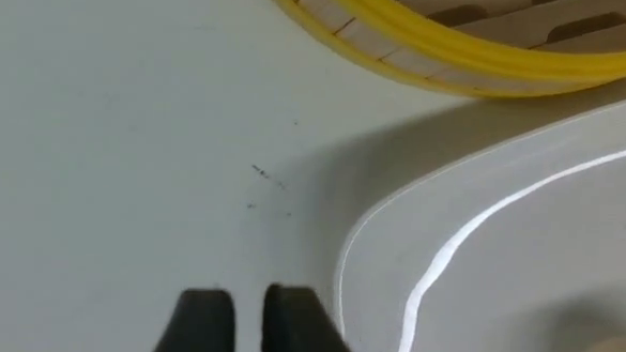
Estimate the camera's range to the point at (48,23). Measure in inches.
It's roughly 13.4 in from the lens.
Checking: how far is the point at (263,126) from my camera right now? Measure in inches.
14.0 in, roughly.
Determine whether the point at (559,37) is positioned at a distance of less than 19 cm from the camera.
No.
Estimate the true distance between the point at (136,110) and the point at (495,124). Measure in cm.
About 13.5 cm, straight-line.
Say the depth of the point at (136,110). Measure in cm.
The point at (136,110) sits about 34.7 cm away.
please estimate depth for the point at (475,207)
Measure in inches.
About 14.3 in.
